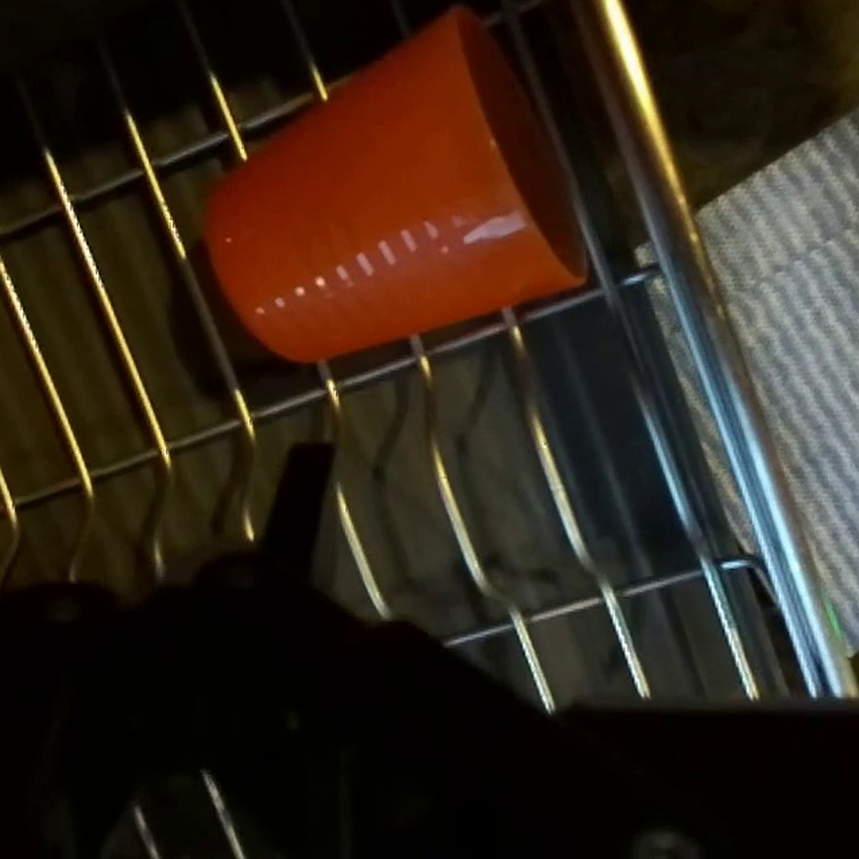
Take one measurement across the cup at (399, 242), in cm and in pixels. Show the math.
Actual size ≈ 6.4 cm
Edges: (326, 100), (443, 328)
Size in the image = √((443 - 326)² + (328 - 100)²) = 256 px
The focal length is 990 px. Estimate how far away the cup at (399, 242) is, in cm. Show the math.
Depth = focal length · actual size / size in the image = 990 · 6.4 / 256 = 24.8 cm
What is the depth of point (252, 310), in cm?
25.6
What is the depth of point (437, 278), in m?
0.243
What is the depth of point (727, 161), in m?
0.331
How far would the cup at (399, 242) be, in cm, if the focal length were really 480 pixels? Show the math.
Depth = focal length · actual size / size in the image = 480 · 6.4 / 256 = 12.0 cm
